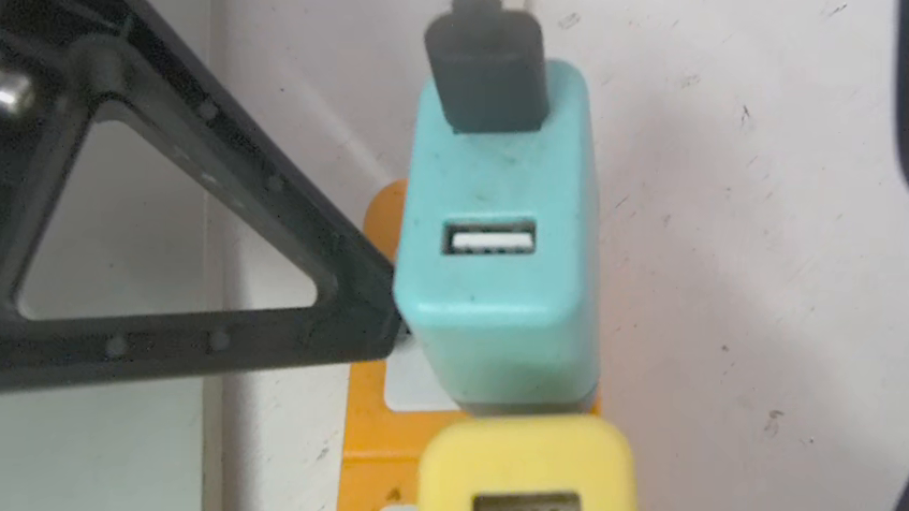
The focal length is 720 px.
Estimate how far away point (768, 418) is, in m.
0.159
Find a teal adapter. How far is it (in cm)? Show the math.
Pixel: (500, 196)
Edges: (400, 238), (595, 236)
Apparent span = sqrt((595 - 400)**2 + (238 - 236)**2) = 195 px
True span ~ 2.5 cm
Distance from the camera = focal length * true span / apparent span = 720 * 2.5 / 195 = 9.2 cm
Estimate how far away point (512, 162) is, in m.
0.097
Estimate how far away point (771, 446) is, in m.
0.156
